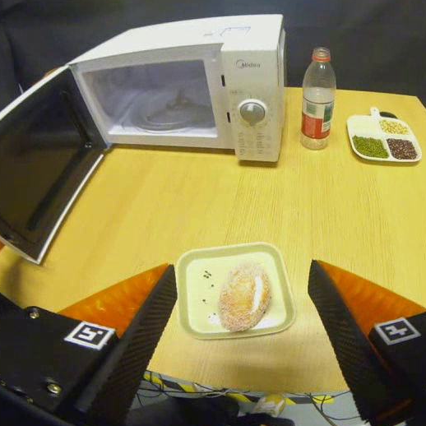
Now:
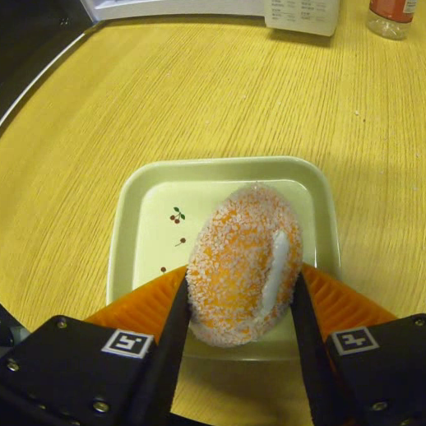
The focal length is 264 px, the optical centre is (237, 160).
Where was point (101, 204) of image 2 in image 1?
hidden
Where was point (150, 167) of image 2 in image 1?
[189, 252]
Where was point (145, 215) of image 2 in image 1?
[189, 275]
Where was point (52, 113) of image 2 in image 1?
[99, 219]
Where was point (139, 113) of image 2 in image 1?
[169, 222]
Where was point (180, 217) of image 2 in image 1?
[209, 275]
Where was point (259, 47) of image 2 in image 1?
[234, 173]
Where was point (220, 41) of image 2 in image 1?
[208, 169]
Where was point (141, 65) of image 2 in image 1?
[160, 187]
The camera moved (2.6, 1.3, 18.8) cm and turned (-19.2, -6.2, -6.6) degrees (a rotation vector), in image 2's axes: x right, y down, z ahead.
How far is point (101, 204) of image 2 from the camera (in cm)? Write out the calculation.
In image 1: hidden, so can't triangulate
Estimated depth ~ 19.1 cm
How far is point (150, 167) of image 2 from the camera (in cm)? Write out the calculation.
In image 1: (189, 252)
Lens distortion: too large to triangulate
Estimated depth ~ 18.5 cm
